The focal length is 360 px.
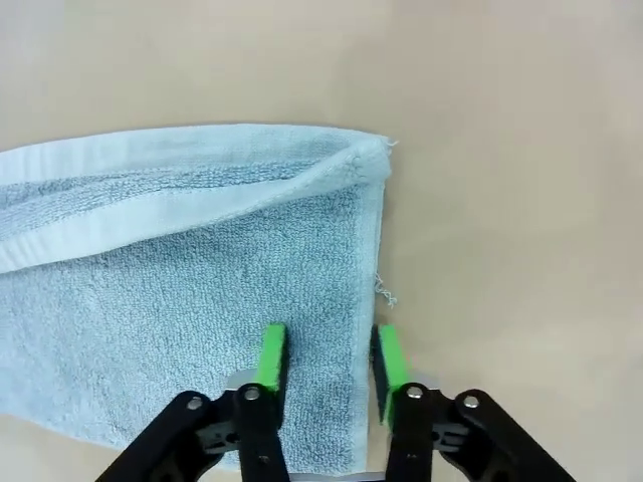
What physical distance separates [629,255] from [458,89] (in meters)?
0.125

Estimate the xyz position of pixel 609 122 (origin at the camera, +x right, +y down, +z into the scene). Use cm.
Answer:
(13.7, -6.1, 12.7)

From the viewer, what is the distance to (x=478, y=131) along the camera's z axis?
13.4cm

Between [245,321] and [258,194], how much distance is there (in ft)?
0.183

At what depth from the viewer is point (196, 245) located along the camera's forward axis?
14.7 centimetres

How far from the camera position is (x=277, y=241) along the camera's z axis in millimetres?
145

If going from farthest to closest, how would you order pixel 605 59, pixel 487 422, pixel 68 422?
pixel 68 422, pixel 605 59, pixel 487 422

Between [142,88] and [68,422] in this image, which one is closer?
[142,88]

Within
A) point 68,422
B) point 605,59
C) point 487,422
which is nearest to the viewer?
point 487,422

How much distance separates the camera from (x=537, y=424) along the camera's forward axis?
16.7cm

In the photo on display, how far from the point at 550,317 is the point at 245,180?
0.503ft

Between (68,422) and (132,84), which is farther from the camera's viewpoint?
(68,422)

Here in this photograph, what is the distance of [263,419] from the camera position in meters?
0.093

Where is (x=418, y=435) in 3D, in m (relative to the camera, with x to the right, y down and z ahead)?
(0.024, 0.046, 0.080)

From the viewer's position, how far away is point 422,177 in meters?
0.139

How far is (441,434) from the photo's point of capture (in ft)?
0.295

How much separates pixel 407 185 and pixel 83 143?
147 millimetres

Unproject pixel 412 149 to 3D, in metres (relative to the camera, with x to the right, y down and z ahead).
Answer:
(0.035, -0.040, 0.137)

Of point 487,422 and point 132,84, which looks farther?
point 132,84

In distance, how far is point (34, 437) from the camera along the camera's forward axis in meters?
0.193

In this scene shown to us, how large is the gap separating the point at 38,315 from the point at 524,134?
267 mm

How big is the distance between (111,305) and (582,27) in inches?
10.53

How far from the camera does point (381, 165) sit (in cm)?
13.4
